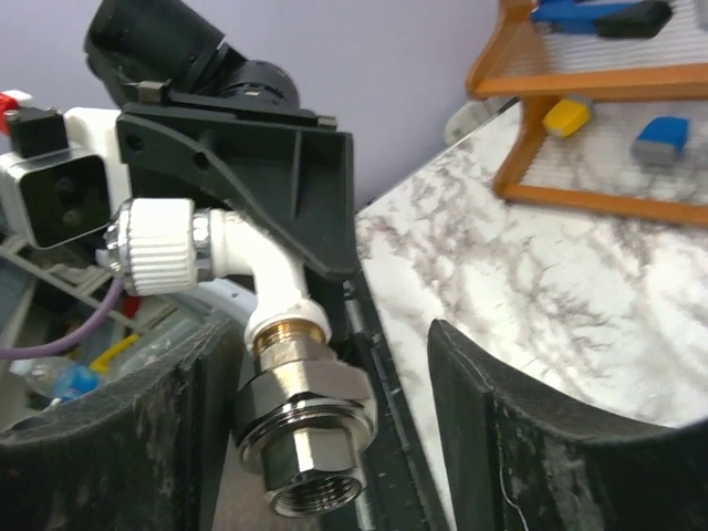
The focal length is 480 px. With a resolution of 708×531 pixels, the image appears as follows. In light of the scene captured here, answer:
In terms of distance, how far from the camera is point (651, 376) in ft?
1.406

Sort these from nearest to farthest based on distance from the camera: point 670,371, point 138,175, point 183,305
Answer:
point 138,175 → point 670,371 → point 183,305

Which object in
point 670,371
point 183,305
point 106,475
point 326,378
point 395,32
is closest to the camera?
point 106,475

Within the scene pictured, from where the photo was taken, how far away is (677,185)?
514mm

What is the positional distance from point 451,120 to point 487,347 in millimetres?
402

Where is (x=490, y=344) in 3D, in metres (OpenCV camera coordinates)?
(0.153, 0.089, 0.539)

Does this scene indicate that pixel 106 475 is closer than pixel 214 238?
Yes

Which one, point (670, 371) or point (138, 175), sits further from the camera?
point (670, 371)

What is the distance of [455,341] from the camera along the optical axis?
11.9 cm

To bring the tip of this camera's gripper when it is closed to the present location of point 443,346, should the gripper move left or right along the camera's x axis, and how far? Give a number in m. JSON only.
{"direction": "right", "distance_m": 0.029}

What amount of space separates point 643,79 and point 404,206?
38.9 centimetres

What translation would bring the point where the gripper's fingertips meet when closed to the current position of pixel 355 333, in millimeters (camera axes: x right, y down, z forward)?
(9, 75, 519)

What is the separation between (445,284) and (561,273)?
0.473 feet

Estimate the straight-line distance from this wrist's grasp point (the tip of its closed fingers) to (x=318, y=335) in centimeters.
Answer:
0.7

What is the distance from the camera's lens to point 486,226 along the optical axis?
63.8 cm

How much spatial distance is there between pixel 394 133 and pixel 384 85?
82 millimetres

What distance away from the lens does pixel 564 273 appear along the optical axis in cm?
53.4

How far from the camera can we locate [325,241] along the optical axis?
0.576 ft

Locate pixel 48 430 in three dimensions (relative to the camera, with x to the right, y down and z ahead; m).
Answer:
(-0.043, 0.023, 0.066)

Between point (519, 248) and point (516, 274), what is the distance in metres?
0.038

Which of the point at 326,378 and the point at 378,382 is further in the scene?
the point at 378,382

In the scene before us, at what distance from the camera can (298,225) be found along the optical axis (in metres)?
0.180

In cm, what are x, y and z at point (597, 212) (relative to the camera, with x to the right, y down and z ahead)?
(28.0, -6.0, 55.1)

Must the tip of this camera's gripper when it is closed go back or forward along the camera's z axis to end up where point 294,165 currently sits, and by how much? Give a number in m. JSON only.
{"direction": "forward", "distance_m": 0.051}

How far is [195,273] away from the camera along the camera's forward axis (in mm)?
182

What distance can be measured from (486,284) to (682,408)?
0.783 feet

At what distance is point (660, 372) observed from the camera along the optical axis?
1.399 feet
